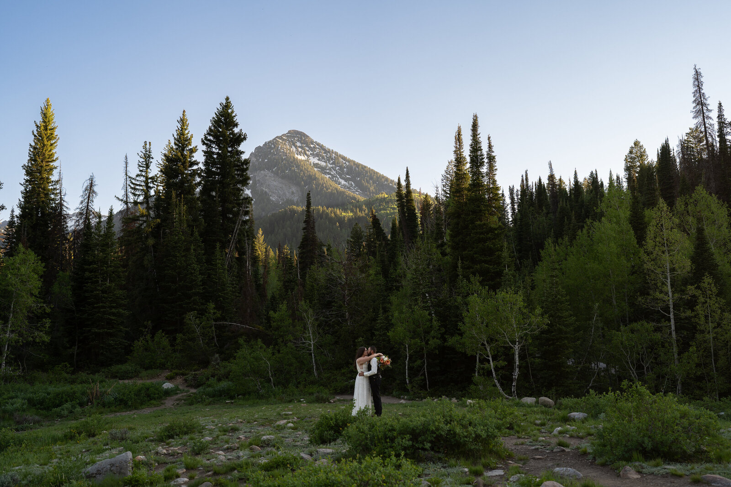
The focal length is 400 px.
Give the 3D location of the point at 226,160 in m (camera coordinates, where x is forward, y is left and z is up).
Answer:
(48.19, 16.57, 9.94)

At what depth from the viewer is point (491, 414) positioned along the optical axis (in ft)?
27.9

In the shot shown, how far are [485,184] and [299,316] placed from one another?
21.0 m

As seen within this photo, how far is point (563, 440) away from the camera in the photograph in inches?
332

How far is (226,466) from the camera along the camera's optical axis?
7.23m

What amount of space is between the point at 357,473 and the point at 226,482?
106 inches

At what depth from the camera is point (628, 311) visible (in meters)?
33.6

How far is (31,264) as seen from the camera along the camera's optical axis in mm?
28891

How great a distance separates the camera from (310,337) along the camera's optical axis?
27.1 m

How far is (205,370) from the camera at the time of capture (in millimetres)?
29688

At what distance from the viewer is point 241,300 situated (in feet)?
131

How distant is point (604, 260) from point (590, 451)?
34.2 metres

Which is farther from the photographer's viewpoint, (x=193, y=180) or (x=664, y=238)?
(x=193, y=180)

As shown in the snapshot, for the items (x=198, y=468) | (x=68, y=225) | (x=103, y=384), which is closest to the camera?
(x=198, y=468)

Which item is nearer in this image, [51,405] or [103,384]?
[51,405]

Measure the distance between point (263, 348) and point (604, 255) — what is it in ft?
101

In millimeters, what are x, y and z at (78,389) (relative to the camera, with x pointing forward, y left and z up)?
(22625, 16109, -8202)

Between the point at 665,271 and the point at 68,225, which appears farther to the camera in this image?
the point at 68,225

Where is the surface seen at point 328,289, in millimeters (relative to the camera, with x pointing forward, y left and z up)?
(33156, 3024, -3756)

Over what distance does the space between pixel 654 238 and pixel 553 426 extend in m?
25.6

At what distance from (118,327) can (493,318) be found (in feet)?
105

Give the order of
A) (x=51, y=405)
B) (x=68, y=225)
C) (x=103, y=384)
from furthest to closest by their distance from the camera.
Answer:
(x=68, y=225)
(x=103, y=384)
(x=51, y=405)

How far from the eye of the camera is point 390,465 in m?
5.09
